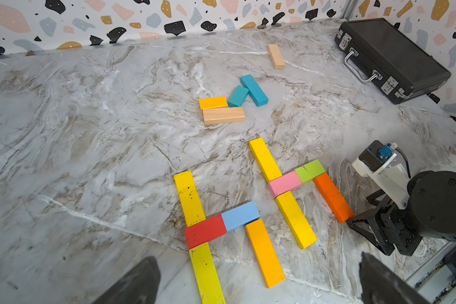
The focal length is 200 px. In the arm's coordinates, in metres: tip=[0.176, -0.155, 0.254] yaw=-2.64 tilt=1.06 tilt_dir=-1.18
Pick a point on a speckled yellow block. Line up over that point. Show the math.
Speckled yellow block: at (188, 198)
Where the gripper would land: (228, 283)
Error right in the picture ≈ -0.074 m
Error up in the picture ≈ 0.112 m
Picture right, in the arm's axes = (cos(yaw), sin(yaw)) = (cos(-2.64), sin(-2.64)) = (-0.877, -0.481)
Picture up, in the arm's axes = (-sin(yaw), cos(yaw)) = (0.481, -0.877)
Move = error right · picture right + error up · picture up = -0.074 · (-0.877, -0.481) + 0.112 · (0.481, -0.877) = (0.119, -0.063) m
New position = tip + move = (0.176, -0.155) + (0.119, -0.063) = (0.295, -0.218) m
Length of the move = √(0.119² + (-0.063)²) = 0.135 m
Lined up to begin with (within 0.02 m)? 0.135 ≥ 0.02, so no
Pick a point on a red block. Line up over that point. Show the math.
Red block: at (204, 231)
Where the gripper would land: (228, 283)
Error right in the picture ≈ -0.041 m
Error up in the picture ≈ 0.065 m
Picture right, in the arm's axes = (cos(yaw), sin(yaw)) = (cos(-2.64), sin(-2.64)) = (-0.877, -0.481)
Picture up, in the arm's axes = (-sin(yaw), cos(yaw)) = (0.481, -0.877)
Move = error right · picture right + error up · picture up = -0.041 · (-0.877, -0.481) + 0.065 · (0.481, -0.877) = (0.067, -0.037) m
New position = tip + move = (0.176, -0.155) + (0.067, -0.037) = (0.243, -0.192) m
Length of the move = √(0.067² + (-0.037)²) = 0.077 m
Lined up to begin with (within 0.02 m)? 0.077 ≥ 0.02, so no
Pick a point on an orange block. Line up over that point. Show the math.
Orange block: at (332, 197)
Where the gripper would land: (228, 283)
Error right in the picture ≈ 0.185 m
Error up in the picture ≈ 0.129 m
Picture right, in the arm's axes = (cos(yaw), sin(yaw)) = (cos(-2.64), sin(-2.64)) = (-0.877, -0.481)
Picture up, in the arm's axes = (-sin(yaw), cos(yaw)) = (0.481, -0.877)
Move = error right · picture right + error up · picture up = 0.185 · (-0.877, -0.481) + 0.129 · (0.481, -0.877) = (-0.100, -0.202) m
New position = tip + move = (0.176, -0.155) + (-0.100, -0.202) = (0.076, -0.357) m
Length of the move = √((-0.100)² + (-0.202)²) = 0.225 m
Lined up to begin with (within 0.02 m)? 0.225 ≥ 0.02, so no
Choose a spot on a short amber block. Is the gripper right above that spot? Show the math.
Short amber block: at (213, 102)
Where the gripper would land: (228, 283)
Error right in the picture ≈ -0.058 m
Error up in the picture ≈ 0.319 m
Picture right, in the arm's axes = (cos(yaw), sin(yaw)) = (cos(-2.64), sin(-2.64)) = (-0.877, -0.481)
Picture up, in the arm's axes = (-sin(yaw), cos(yaw)) = (0.481, -0.877)
Move = error right · picture right + error up · picture up = -0.058 · (-0.877, -0.481) + 0.319 · (0.481, -0.877) = (0.204, -0.252) m
New position = tip + move = (0.176, -0.155) + (0.204, -0.252) = (0.380, -0.407) m
Length of the move = √(0.204² + (-0.252)²) = 0.324 m
Lined up (within 0.02 m)? 0.324 ≥ 0.02, so no
